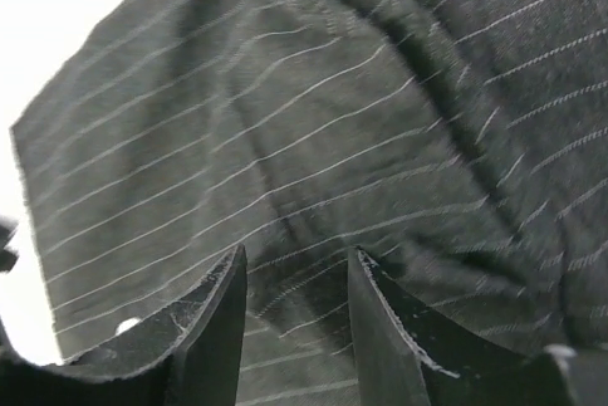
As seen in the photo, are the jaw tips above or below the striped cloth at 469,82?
The jaw tips appear below the striped cloth at 469,82 in the photo.
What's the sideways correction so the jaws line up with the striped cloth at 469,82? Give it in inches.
Close to 1.9 inches right.
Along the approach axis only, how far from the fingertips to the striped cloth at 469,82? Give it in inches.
Something like 1.1 inches.
